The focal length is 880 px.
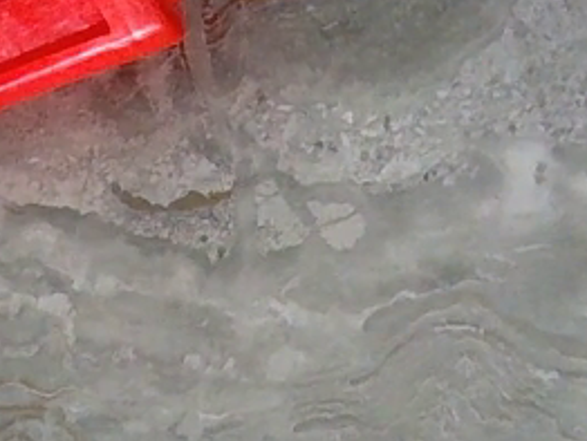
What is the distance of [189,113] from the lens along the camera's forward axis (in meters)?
0.251

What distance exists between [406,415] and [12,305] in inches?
5.06

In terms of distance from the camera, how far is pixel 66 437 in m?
0.247

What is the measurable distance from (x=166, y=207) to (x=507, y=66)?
98 mm

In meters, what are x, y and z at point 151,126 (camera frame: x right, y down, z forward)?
(-0.041, -0.027, 0.255)

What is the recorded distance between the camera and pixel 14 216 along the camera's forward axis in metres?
0.270

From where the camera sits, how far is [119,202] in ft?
0.835

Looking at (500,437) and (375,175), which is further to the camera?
(375,175)

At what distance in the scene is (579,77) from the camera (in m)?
0.208

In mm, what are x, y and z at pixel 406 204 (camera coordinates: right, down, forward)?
(27, -4, 219)

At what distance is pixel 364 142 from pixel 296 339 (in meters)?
0.053

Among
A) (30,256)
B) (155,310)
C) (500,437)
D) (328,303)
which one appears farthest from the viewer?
(30,256)

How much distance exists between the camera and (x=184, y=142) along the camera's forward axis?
0.249 m

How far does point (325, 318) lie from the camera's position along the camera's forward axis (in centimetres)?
22.2

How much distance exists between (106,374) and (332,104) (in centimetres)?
9.9

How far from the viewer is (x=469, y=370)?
0.672 ft

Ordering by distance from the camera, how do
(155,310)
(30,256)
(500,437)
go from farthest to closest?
(30,256), (155,310), (500,437)

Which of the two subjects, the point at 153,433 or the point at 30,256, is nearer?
the point at 153,433

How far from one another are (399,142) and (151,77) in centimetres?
8.0

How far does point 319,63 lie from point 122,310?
8.8cm

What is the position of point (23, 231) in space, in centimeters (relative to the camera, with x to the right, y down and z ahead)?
(-8.4, 0.4, 26.8)

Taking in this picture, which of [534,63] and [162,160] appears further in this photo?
[162,160]

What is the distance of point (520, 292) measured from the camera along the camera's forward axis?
8.02 inches
